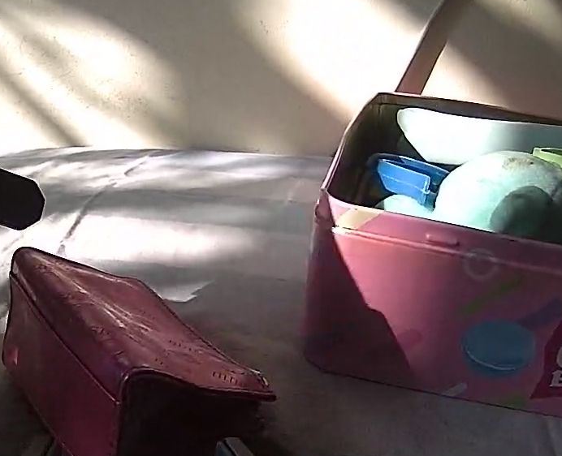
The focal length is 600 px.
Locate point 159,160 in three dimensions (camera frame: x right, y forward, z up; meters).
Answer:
(-0.103, 0.513, 0.059)

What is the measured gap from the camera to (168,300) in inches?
11.29

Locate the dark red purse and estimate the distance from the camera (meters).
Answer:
(113, 357), 0.142 meters

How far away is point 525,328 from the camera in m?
0.21

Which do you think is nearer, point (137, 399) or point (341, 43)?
point (137, 399)

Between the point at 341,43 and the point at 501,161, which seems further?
the point at 341,43

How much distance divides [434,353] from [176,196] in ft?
0.83

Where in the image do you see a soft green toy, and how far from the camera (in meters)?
(512,200), 0.216 meters

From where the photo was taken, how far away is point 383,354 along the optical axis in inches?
9.09

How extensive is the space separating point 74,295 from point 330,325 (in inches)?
4.12

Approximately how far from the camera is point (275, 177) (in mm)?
481

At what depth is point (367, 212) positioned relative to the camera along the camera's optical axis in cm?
21.5

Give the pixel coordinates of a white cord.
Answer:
(454, 10)

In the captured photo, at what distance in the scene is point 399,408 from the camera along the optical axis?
22.2 centimetres

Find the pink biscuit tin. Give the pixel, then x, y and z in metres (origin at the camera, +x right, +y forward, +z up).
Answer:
(542, 333), at (0.099, 0.209, -0.036)

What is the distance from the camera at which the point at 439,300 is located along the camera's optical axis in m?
0.22

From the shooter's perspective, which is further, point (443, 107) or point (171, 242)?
point (443, 107)

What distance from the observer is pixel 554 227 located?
0.706 ft

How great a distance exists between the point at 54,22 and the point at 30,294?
422 millimetres

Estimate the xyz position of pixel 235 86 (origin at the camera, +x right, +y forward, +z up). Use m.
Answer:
(-0.037, 0.535, 0.128)

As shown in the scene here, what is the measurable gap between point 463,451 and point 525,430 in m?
0.03
